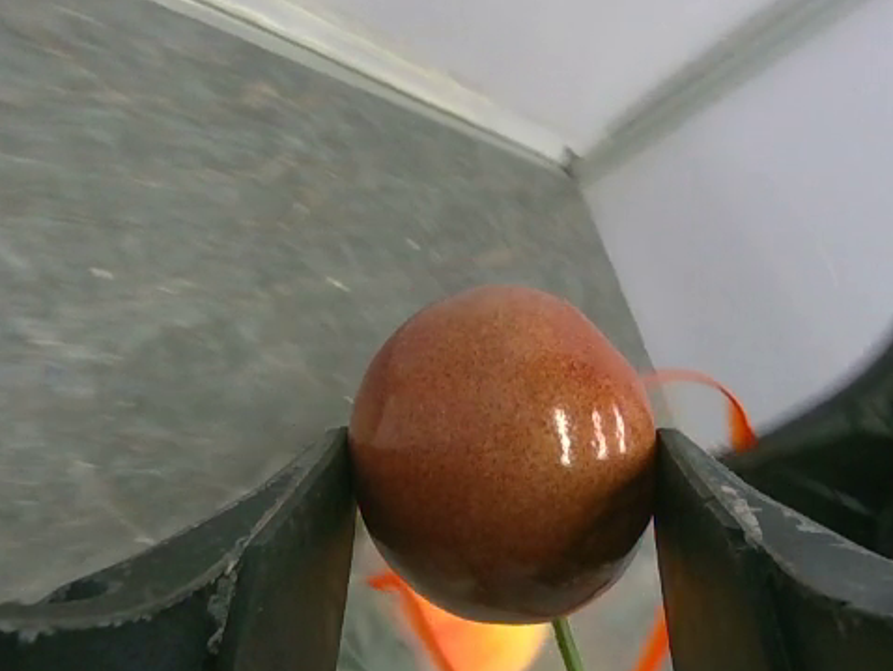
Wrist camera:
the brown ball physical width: 5 cm.
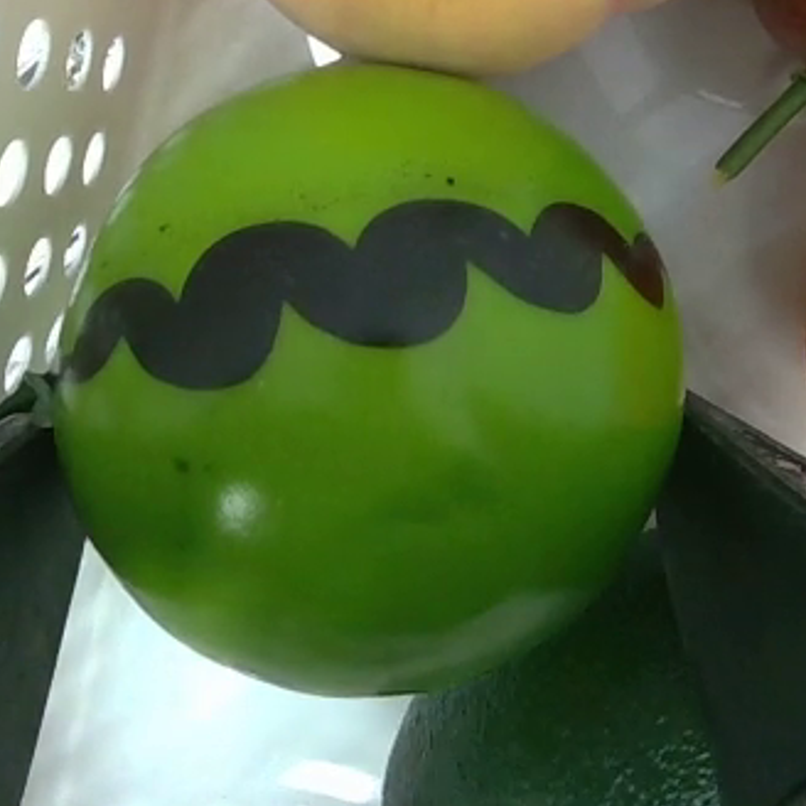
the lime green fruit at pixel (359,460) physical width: 7 cm.
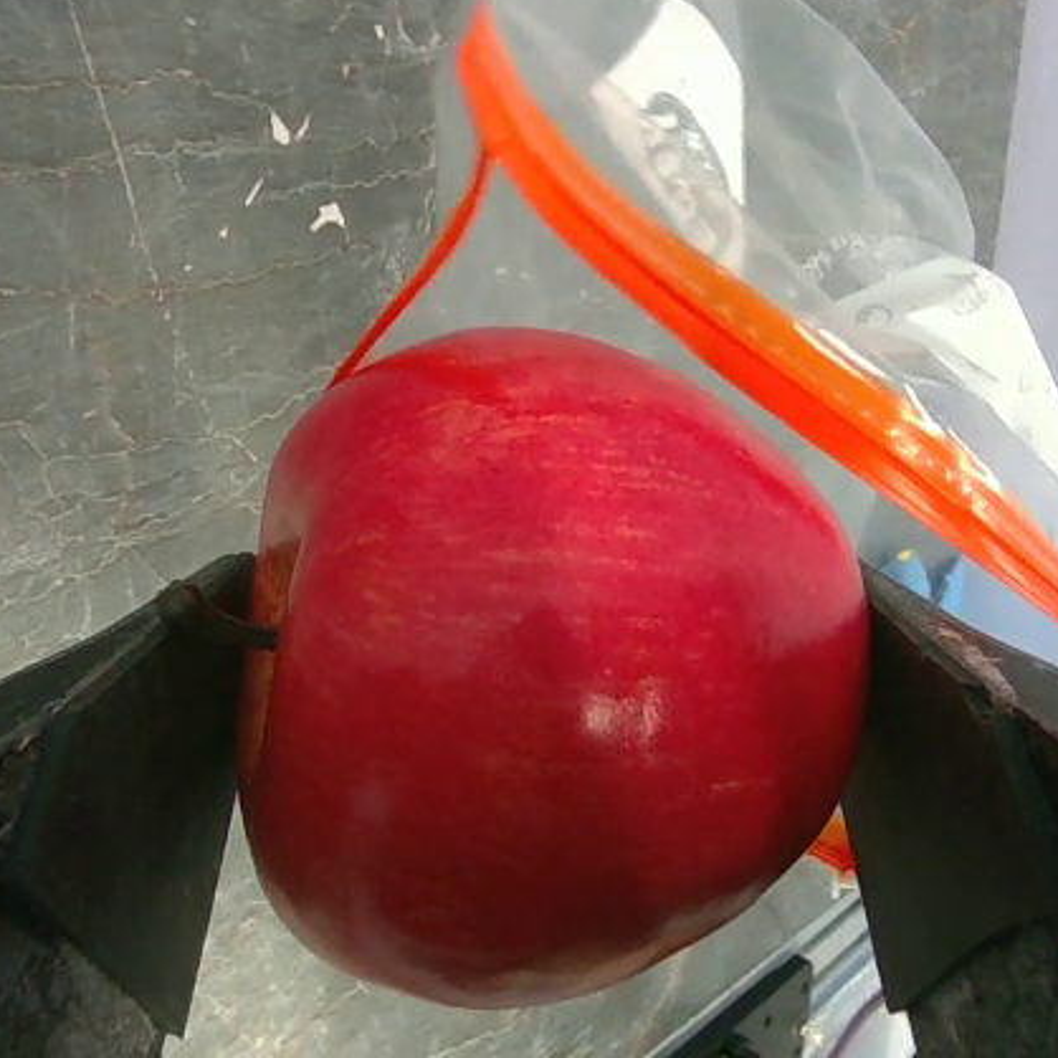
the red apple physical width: 6 cm.
